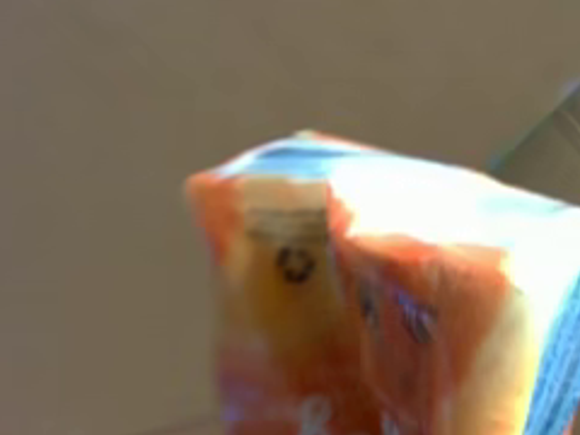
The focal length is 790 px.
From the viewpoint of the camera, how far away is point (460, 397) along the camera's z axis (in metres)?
0.081

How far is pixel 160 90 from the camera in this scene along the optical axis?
1.367ft

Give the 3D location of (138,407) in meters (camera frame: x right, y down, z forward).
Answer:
(-0.113, 0.149, 0.651)

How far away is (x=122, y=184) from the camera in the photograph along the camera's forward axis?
17.83 inches

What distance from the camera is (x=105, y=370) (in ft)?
1.917

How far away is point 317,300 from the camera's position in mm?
109

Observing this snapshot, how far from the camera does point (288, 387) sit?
0.370 feet

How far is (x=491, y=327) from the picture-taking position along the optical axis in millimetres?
80

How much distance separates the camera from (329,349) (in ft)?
0.358

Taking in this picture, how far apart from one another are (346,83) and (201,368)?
287 mm

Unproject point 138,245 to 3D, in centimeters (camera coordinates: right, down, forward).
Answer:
(-8.6, 1.7, 50.3)

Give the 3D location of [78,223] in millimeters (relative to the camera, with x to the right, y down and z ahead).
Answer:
(-109, 4, 457)

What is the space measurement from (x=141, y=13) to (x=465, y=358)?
1.066 ft

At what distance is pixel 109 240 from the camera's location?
1.584 feet
